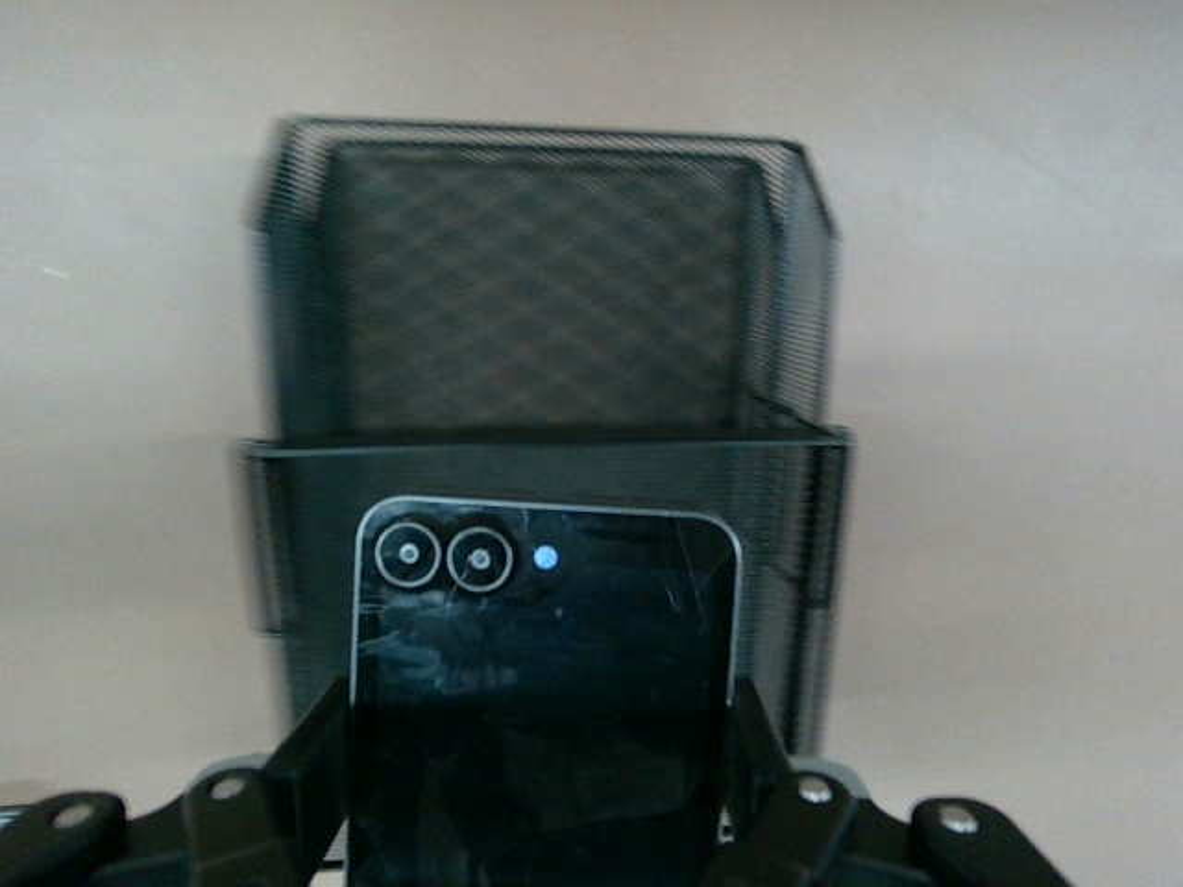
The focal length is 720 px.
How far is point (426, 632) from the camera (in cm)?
13.8
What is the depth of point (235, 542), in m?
0.434
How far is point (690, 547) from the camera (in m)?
0.140
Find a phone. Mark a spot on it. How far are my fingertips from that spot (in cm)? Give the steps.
Where the fingertips would meet: pixel (549, 706), depth ~ 16.4 cm
Phone: pixel (544, 647), depth ~ 13.9 cm
Ahead = object depth - fingertip depth = 13.9 - 16.4 = -2.5 cm
Right of the fingertips ~ 0.1 cm
Down from the fingertips ~ -2.1 cm
Total distance = sqrt(ahead**2 + right**2 + down**2) = sqrt((-2.5)**2 + 0.1**2 + (-2.1)**2) = 3.3 cm
